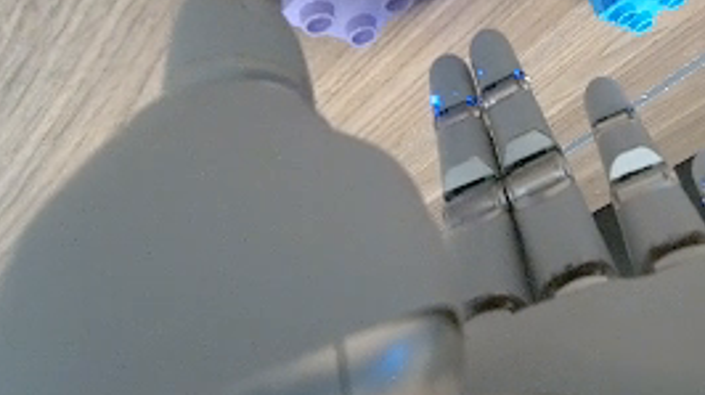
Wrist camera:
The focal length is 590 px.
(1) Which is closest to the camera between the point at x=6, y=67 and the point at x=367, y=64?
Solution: the point at x=6, y=67
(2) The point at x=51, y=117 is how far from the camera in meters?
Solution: 0.222 meters
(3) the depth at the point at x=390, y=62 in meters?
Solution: 0.244 meters
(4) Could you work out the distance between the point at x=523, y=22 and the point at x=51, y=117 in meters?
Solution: 0.174 meters
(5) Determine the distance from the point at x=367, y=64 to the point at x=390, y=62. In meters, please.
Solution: 0.010 meters
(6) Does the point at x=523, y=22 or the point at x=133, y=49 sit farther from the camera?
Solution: the point at x=523, y=22
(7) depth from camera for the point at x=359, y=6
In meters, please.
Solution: 0.169 meters
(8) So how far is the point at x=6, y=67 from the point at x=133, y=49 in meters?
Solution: 0.032 meters
